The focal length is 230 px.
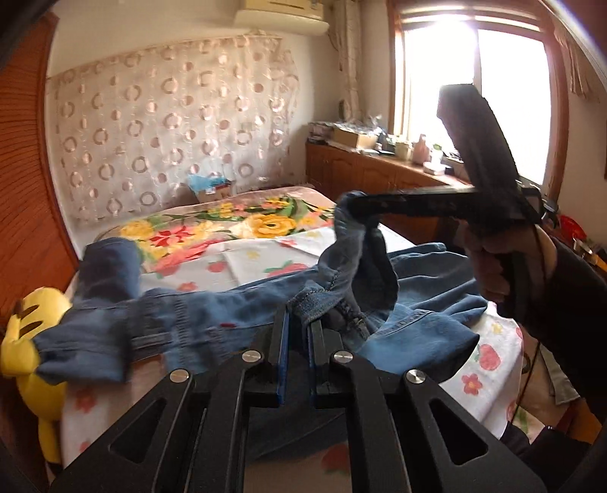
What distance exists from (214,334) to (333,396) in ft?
0.657

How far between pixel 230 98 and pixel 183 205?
3.256 ft

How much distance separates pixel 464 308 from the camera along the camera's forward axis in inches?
11.30

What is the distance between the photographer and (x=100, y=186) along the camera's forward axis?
4.459 feet

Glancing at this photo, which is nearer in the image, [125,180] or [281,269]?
[281,269]

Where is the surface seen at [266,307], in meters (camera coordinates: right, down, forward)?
(-0.039, 0.062, 0.289)

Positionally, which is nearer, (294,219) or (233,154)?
(294,219)

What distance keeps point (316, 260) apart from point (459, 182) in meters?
1.336

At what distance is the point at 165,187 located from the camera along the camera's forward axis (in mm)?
1678

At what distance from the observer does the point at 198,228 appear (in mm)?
1099

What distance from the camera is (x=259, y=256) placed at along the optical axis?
1.390 ft

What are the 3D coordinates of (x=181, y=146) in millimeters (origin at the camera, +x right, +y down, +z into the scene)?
(-941, -893, 1596)

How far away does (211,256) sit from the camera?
1.371 feet

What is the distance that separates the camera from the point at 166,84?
1238mm

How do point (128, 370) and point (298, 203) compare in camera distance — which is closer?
point (128, 370)

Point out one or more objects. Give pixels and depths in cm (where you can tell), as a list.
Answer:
- blue jeans (425, 303)
- floral bedspread (235, 262): 40.7 cm
- yellow plush toy (27, 326)

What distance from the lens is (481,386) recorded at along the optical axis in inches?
8.01

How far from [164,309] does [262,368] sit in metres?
0.206
